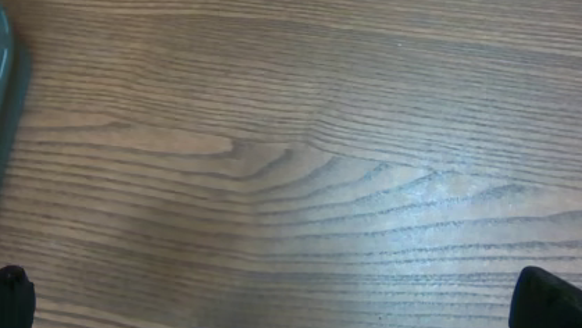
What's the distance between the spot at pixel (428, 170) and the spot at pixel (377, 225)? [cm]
Straight line: 4.9 cm.
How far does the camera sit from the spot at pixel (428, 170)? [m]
Around 0.297 m.
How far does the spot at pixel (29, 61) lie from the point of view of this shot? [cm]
Its depth is about 31.4 cm.
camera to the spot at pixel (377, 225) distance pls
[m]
0.292 m, roughly.
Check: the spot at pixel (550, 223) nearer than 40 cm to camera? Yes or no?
yes
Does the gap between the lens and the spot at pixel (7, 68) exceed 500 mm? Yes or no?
no
